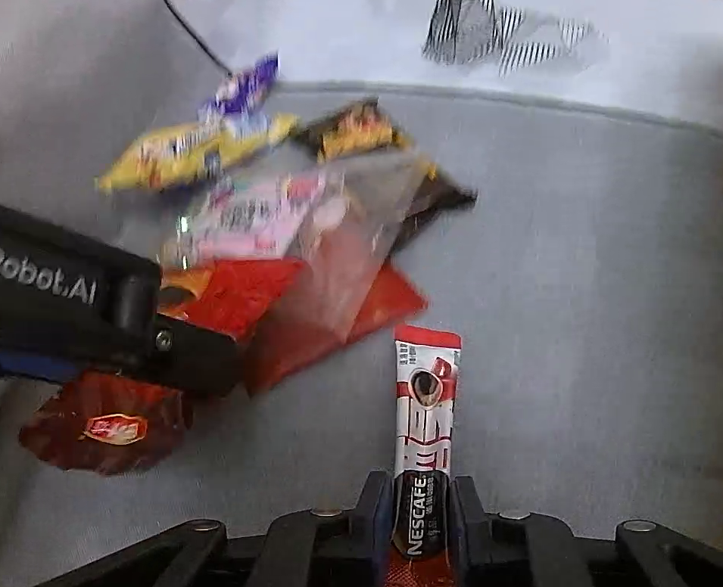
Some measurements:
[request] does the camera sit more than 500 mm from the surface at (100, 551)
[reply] No.
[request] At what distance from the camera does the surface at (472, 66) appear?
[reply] Looks like 336 mm.
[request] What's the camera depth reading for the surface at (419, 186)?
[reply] Close to 260 mm.
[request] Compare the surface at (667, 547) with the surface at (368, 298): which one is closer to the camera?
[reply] The surface at (667, 547) is nearer.
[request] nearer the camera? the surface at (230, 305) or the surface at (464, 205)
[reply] The closer one is the surface at (230, 305).
